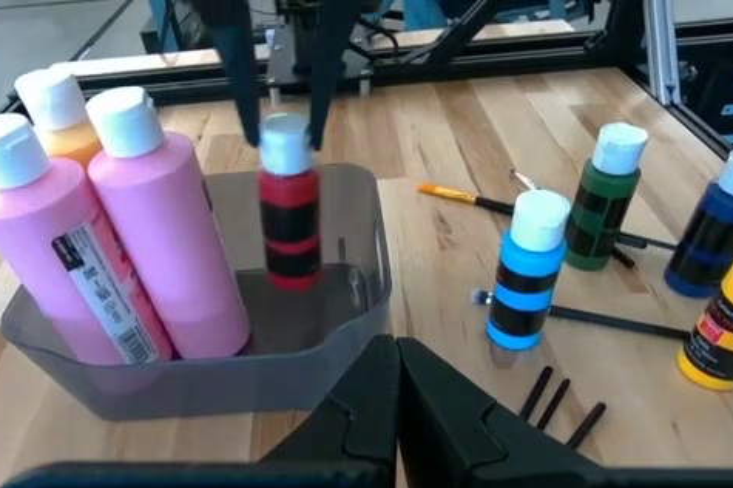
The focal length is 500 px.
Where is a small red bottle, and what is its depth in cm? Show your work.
Location: (289, 176)
Edge pixels: (262, 202), (319, 200)
Size in the image = √((319 − 262)² + (202 − 200)²) = 57 px
Real size ≈ 3.0 cm
Distance = focal length × real size ÷ size in the image = 500 × 3.0 ÷ 57 = 26.3 cm
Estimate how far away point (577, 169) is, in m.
0.45
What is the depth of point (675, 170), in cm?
43.4
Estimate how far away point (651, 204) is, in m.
0.40
